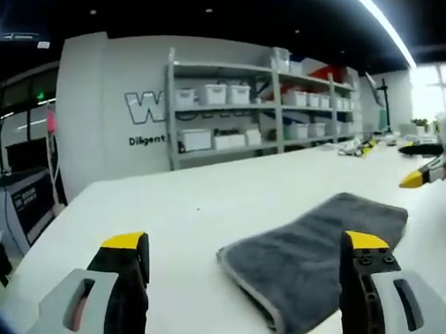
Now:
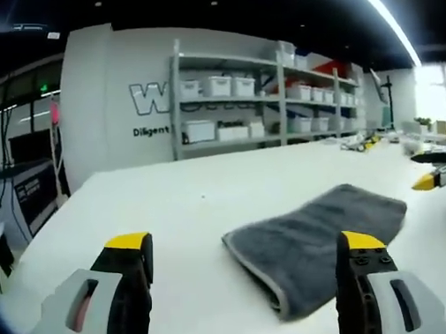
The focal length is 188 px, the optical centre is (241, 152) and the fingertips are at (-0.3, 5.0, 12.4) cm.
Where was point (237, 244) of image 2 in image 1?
[231, 260]
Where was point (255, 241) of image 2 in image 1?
[250, 257]
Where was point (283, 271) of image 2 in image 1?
[278, 290]
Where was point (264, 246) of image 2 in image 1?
[259, 261]
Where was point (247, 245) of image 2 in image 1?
[242, 261]
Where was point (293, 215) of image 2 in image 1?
[290, 227]
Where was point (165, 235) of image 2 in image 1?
[160, 248]
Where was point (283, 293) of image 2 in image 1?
[278, 312]
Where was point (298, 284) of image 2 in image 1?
[294, 302]
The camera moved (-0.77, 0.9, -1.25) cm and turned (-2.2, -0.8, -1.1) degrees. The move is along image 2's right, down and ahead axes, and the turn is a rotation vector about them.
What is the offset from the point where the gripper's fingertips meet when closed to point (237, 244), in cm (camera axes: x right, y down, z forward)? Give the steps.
Match in image 1: (231, 260)
Lens distortion: too large to triangulate
Estimated depth ≈ 25.9 cm
Right of the camera ≈ -0.6 cm
Down from the camera ≈ 13.9 cm
Offset = (right, down, depth) - fingertips = (-0.6, 13.9, 25.9) - (-0.3, 5.0, 12.4) = (-0.3, 8.9, 13.5) cm
Would the fingertips close on that exact spot? no
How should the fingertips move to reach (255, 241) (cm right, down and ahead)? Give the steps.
Match in image 1: (250, 257)
Lens distortion: too large to triangulate
Estimated depth ≈ 25.7 cm
Right of the camera ≈ 2.1 cm
Down from the camera ≈ 13.3 cm
Offset = (right, down, depth) - fingertips = (2.1, 13.3, 25.7) - (-0.3, 5.0, 12.4) = (2.4, 8.3, 13.3) cm
Would the fingertips close on that exact spot? no
